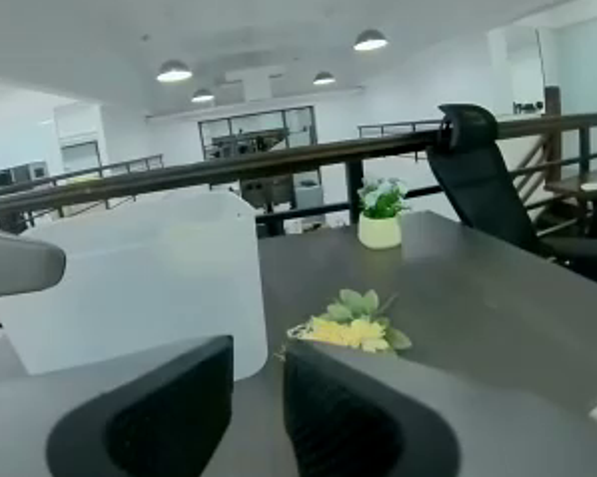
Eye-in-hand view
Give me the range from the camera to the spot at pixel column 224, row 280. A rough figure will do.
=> 35 cm.
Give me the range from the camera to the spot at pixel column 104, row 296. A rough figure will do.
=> 30 cm.
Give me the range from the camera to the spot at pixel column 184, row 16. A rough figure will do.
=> 360 cm.
